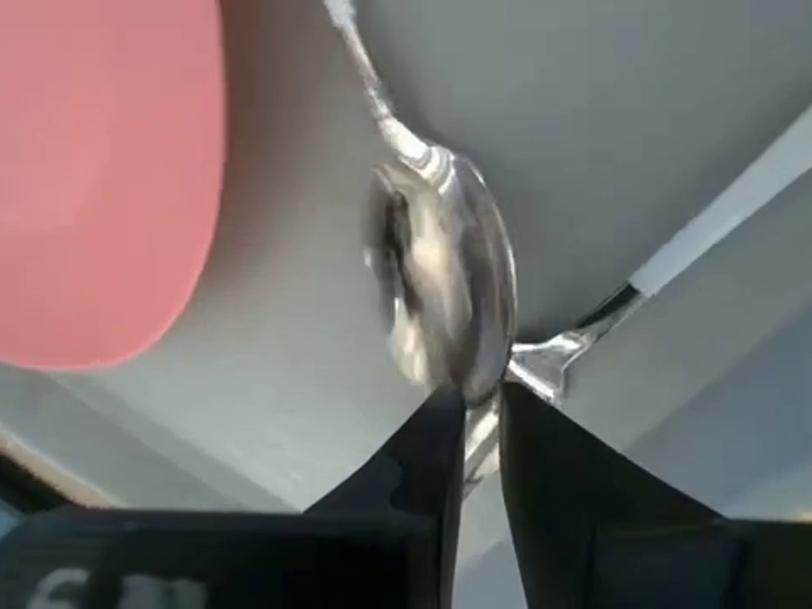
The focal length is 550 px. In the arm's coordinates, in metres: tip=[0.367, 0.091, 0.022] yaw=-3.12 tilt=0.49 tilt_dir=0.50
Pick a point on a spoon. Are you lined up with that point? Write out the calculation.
Spoon: pixel (440, 271)
Where the gripper would land: (508, 357)
Gap right in the picture ≈ -0.016 m
Gap up in the picture ≈ 0.020 m
Picture right, in the arm's axes = (cos(yaw), sin(yaw)) = (cos(-3.12), sin(-3.12)) = (-1.000, -0.022)
Picture up, in the arm's axes = (-sin(yaw), cos(yaw)) = (0.022, -1.000)
Move = gap right · picture right + gap up · picture up = -0.016 · (-1.000, -0.022) + 0.020 · (0.022, -1.000) = (0.016, -0.020) m
Target = tip + move = (0.367, 0.091) + (0.016, -0.020) = (0.383, 0.071) m
Length of the move = √(0.016² + (-0.020)²) = 0.026 m
Lined up (within 0.02 m)? 0.026 ≥ 0.02, so no
